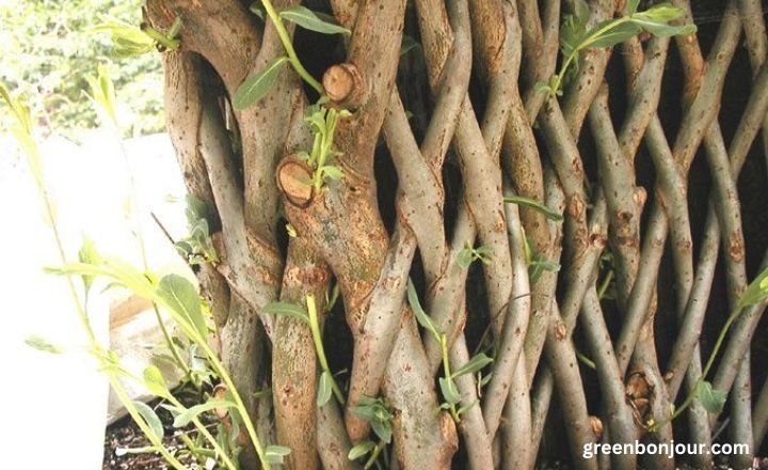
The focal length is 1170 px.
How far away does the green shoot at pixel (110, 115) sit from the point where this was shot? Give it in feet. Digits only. 4.2
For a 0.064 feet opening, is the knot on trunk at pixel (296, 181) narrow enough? no
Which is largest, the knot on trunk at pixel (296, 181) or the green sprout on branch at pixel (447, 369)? green sprout on branch
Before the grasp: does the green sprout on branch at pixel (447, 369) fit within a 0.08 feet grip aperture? no
